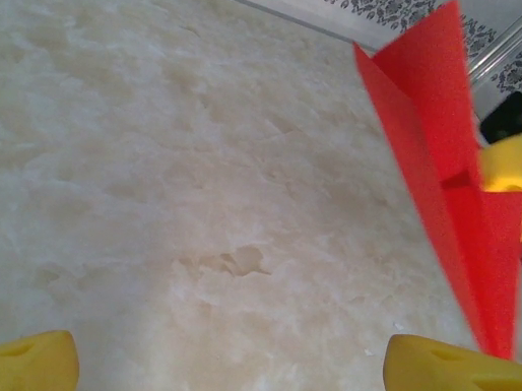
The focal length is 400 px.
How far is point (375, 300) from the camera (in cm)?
36.9
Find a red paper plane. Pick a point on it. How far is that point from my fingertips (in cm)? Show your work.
Where the fingertips would meet: at (231, 353), depth ≈ 9.4 cm
Red paper plane: at (415, 81), depth ≈ 21.0 cm
Forward = object depth - fingertip depth = 21.0 - 9.4 = 11.6 cm
Right of the fingertips ≈ 9.9 cm
Down from the fingertips ≈ -10.1 cm
Straight-line distance = √(forward² + right² + down²) = √(11.6² + 9.9² + (-10.1)²) = 18.3 cm
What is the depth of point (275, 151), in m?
0.427
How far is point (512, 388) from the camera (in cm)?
7.2
